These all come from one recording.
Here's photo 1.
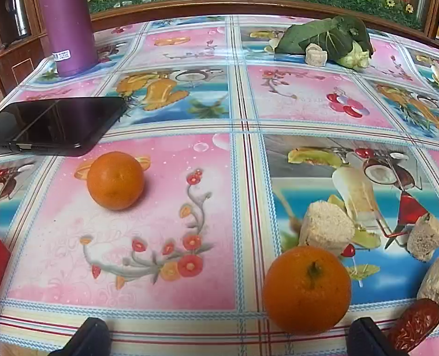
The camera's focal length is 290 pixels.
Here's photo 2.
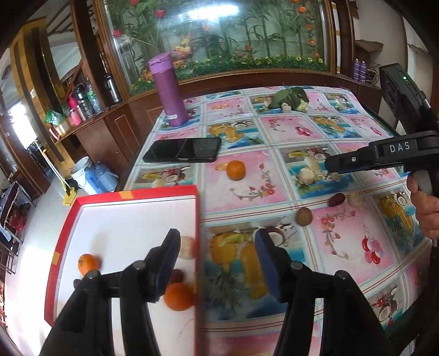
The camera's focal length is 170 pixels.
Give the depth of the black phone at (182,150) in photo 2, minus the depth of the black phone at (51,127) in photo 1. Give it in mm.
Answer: 132
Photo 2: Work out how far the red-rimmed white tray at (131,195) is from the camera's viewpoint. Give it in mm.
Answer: 254
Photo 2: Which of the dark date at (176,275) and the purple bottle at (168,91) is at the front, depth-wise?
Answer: dark date
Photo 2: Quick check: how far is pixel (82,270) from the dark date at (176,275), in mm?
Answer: 141
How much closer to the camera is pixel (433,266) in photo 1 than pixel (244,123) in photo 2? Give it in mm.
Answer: 303
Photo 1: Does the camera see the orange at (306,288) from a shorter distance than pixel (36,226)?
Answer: Yes.
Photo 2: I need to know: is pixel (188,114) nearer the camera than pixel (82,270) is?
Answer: No.
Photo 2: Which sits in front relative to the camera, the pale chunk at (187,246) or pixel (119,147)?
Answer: pale chunk at (187,246)
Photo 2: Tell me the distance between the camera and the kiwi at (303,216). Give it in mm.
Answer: 190
